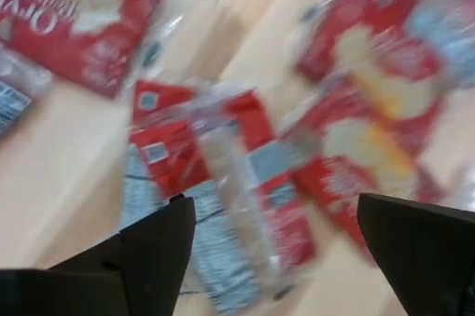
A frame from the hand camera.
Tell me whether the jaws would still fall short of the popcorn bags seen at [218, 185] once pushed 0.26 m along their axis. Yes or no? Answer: No.
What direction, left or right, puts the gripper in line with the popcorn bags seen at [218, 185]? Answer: Left.
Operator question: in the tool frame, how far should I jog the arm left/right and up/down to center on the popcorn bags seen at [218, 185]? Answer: Left by 0.035 m and down by 0.056 m.
